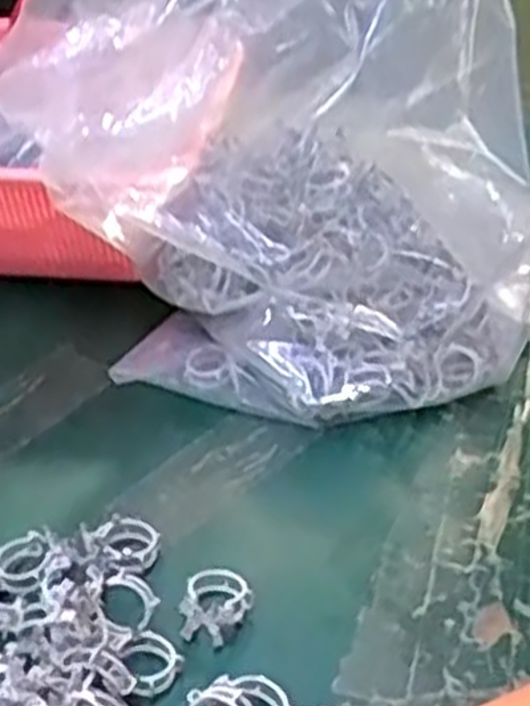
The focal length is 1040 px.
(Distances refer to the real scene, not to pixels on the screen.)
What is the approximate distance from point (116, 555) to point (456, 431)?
6.85 inches

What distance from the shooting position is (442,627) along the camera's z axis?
39.7 cm

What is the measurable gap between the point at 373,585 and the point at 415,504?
0.050 m

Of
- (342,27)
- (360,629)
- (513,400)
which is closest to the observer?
(360,629)

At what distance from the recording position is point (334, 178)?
514mm

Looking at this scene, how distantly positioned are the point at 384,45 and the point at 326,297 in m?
0.119

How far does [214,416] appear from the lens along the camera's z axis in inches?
19.88

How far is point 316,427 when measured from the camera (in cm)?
49.4

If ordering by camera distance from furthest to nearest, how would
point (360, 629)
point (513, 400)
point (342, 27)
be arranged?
point (513, 400), point (342, 27), point (360, 629)

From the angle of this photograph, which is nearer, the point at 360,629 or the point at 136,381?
the point at 360,629

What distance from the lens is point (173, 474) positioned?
46.9 centimetres

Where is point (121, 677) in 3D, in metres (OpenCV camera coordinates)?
(-0.051, 0.115, 0.359)

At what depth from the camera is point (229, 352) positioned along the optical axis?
505 millimetres

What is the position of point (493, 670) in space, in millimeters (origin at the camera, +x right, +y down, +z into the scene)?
(85, 117, 376)

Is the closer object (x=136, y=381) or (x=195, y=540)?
(x=195, y=540)

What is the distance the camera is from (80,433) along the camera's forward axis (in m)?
0.494

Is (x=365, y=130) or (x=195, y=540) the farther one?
(x=365, y=130)

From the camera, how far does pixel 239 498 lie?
45.6cm

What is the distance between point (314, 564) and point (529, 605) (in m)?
0.087

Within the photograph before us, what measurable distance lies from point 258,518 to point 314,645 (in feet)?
0.233

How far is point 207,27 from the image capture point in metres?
0.436

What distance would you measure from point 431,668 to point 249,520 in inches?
4.08

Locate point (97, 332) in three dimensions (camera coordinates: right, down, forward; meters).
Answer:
(-0.088, -0.010, 0.553)
